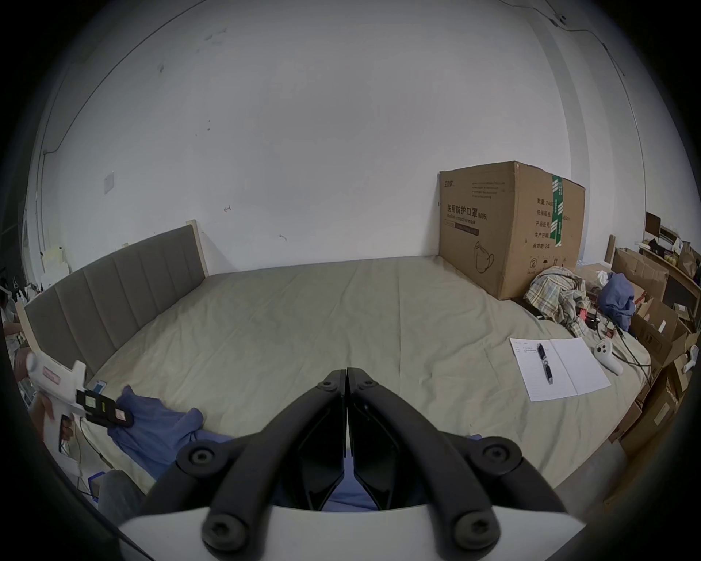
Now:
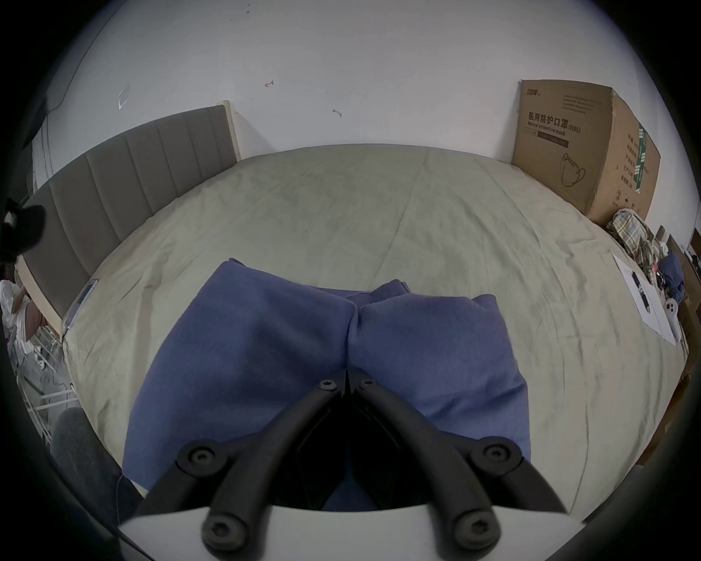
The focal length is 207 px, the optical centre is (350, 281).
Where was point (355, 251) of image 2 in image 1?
[268, 399]
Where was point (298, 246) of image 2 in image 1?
[240, 394]
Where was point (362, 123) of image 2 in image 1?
[304, 245]
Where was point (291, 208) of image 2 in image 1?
[238, 360]
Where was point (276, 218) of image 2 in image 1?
[229, 369]
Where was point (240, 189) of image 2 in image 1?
[207, 327]
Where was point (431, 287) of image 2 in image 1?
hidden
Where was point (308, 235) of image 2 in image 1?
[246, 386]
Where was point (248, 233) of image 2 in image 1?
[214, 379]
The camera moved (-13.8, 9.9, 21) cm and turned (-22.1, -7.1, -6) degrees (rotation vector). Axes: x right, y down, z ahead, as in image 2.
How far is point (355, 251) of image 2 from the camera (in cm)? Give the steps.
In image 1: (268, 399)
Lens distortion: too large to triangulate
Estimated depth ≈ 22.1 cm
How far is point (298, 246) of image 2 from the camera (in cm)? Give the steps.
In image 1: (240, 394)
Lens distortion: too large to triangulate
Estimated depth ≈ 23.4 cm
